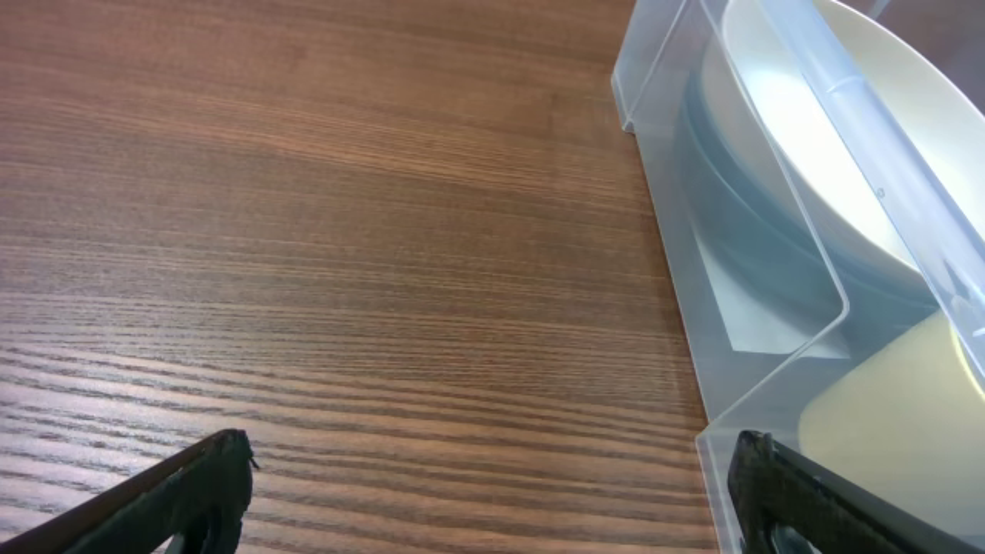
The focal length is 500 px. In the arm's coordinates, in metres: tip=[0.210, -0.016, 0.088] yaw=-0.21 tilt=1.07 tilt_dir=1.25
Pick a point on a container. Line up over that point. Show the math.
Container: pixel (822, 190)
Spot straight below the gripper: (434, 532)
Error right in the picture ≈ 0.136 m
Error up in the picture ≈ 0.114 m
Picture right, in the arm's axes = (cos(yaw), sin(yaw)) = (cos(-0.21), sin(-0.21)) = (0.978, -0.208)
Picture up, in the arm's axes = (-sin(yaw), cos(yaw)) = (0.208, 0.978)
Move = error right × picture right + error up × picture up = 0.136 × (0.978, -0.208) + 0.114 × (0.208, 0.978) = (0.157, 0.083) m
Target = tip + move = (0.210, -0.016) + (0.157, 0.083) = (0.367, 0.067) m
Length of the move = √(0.157² + 0.083²) = 0.178 m
Lined up before moving (within 0.02 m)? 0.178 ≥ 0.02, so no
